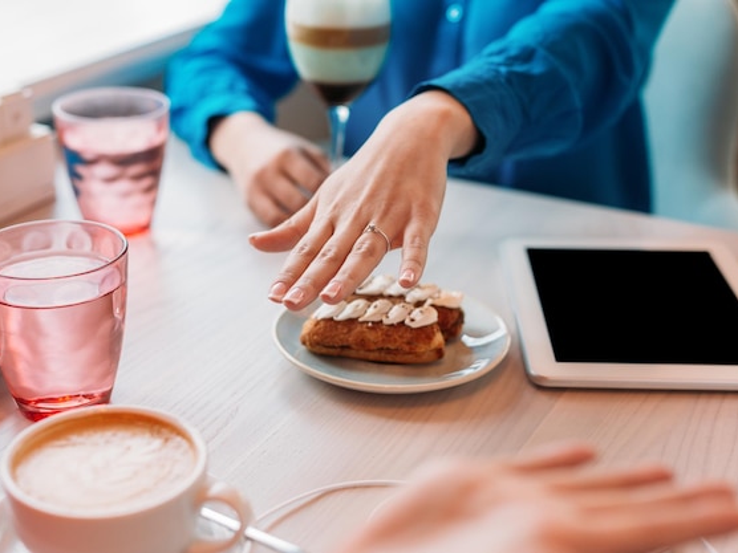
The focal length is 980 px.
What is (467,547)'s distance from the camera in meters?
0.43

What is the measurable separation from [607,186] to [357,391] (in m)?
0.86

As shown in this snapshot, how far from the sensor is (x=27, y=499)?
1.73 ft

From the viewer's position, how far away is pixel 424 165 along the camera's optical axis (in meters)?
0.88

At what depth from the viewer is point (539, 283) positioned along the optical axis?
96cm

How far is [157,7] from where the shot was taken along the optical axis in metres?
1.83

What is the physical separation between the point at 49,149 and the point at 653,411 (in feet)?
2.45

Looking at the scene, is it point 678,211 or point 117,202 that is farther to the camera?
point 678,211

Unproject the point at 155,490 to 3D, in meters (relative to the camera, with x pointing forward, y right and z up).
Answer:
(0.55, -0.12, -0.12)

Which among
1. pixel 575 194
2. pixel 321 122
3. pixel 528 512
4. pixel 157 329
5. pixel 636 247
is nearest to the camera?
pixel 528 512

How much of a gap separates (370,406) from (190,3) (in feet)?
4.31

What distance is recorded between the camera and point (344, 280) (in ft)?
2.56

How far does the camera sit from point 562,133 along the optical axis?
1.18 meters

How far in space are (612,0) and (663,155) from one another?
46 cm

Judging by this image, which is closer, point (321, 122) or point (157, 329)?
point (157, 329)

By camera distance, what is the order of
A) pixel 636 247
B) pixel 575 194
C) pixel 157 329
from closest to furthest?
1. pixel 157 329
2. pixel 636 247
3. pixel 575 194

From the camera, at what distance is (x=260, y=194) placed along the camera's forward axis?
114 cm

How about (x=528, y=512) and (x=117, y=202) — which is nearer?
(x=528, y=512)

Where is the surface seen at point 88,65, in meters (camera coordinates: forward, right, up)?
(1.48, -0.42, 0.32)

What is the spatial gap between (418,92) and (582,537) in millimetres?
656

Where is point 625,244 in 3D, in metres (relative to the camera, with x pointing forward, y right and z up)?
(1.06, 0.28, 0.03)

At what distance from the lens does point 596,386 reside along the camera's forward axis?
804mm

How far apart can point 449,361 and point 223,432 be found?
20 centimetres
